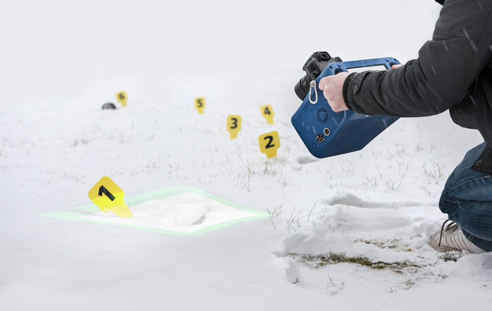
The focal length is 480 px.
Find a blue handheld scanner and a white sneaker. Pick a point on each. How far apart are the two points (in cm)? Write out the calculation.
Blue handheld scanner: at (342, 123), depth ≈ 134.6 cm
White sneaker: at (452, 240), depth ≈ 135.0 cm
Gap in the image plane ≈ 45.4 cm
Depth gap = 135.0 - 134.6 = 0.4 cm
Total distance = sqrt(gap in the image plane^2 + depth gap^2) = sqrt(45.4^2 + 0.4^2) = 45.4 cm
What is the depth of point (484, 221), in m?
1.170
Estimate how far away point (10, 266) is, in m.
1.192
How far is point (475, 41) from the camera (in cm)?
94.9
